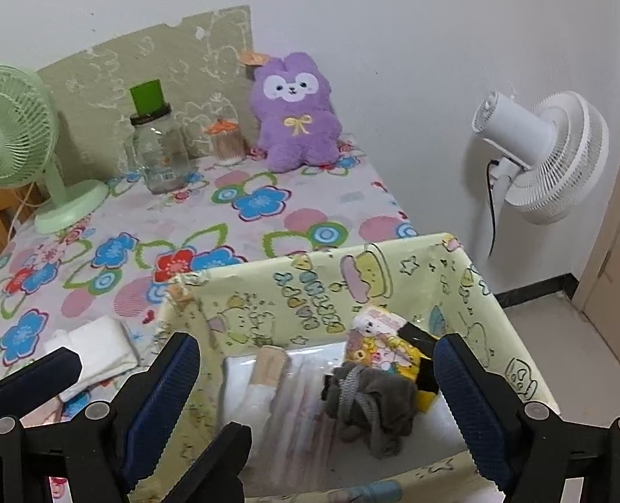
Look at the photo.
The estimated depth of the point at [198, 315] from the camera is 23.4cm.
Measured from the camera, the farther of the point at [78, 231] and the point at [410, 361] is the point at [78, 231].
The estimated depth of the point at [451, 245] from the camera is 22.4cm.
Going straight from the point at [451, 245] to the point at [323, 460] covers 16.3cm.
